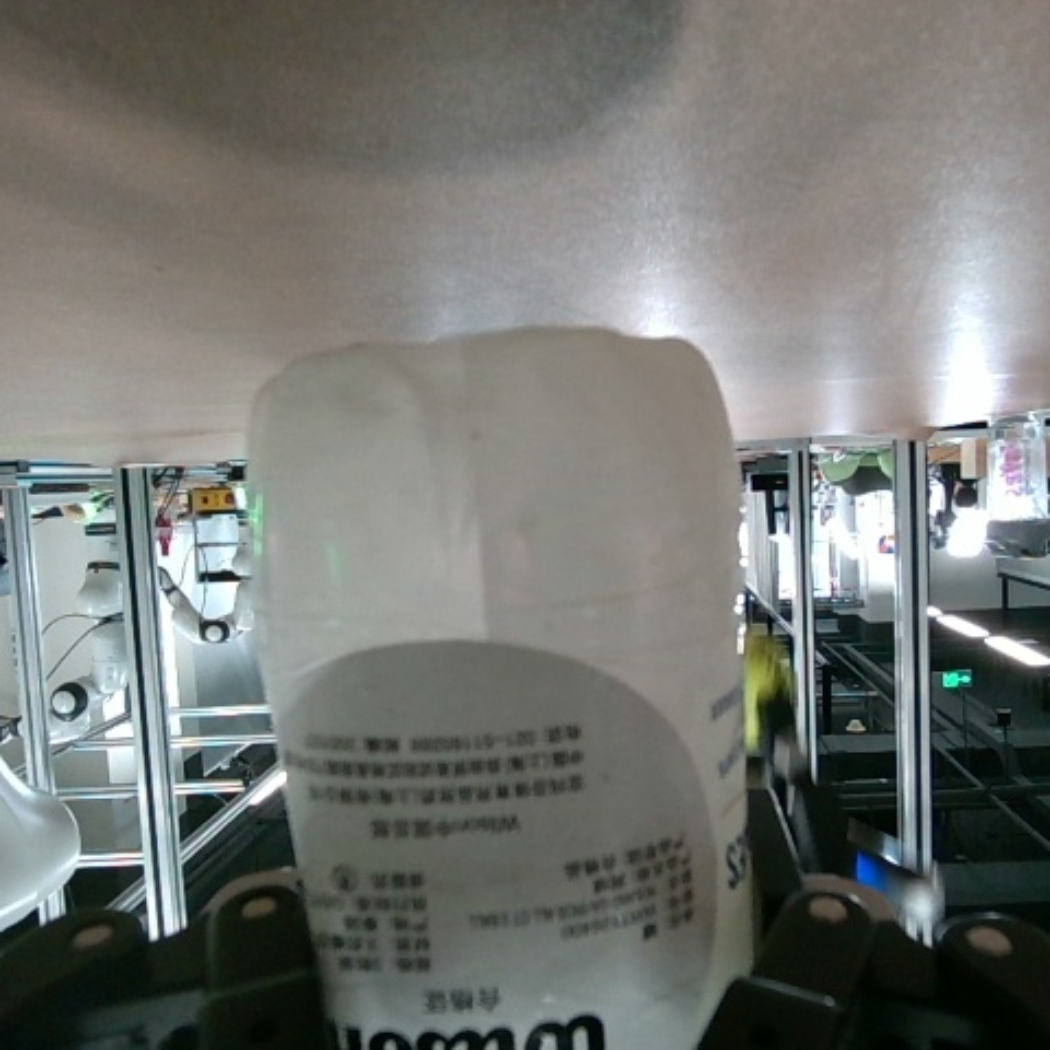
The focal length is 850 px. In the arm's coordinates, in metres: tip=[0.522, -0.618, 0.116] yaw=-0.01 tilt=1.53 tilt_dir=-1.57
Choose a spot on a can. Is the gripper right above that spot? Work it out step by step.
Can: pixel (499, 681)
Spot straight below the gripper: (525, 198)
Offset right in the image ~ -0.002 m
Offset up in the image ~ 0.062 m, ignoring height (the point only appears below the landing spot because of the viewpoint)
Image right, in the arm's axes = (cos(yaw), sin(yaw)) = (cos(-0.01), sin(-0.01)) = (1.000, -0.010)
Image up, in the arm's axes = (-sin(yaw), cos(yaw)) = (0.010, 1.000)
Move = offset right * image right + offset up * image up = -0.002 * (1.000, -0.010) + 0.062 * (0.010, 1.000) = (-0.001, 0.062) m
Goal = tip + move = (0.522, -0.618) + (-0.001, 0.062) = (0.521, -0.556) m
Length of the move = sqrt((-0.001)**2 + 0.062**2) = 0.062 m
Lined up (within 0.02 m)? 0.062 >= 0.02, so no
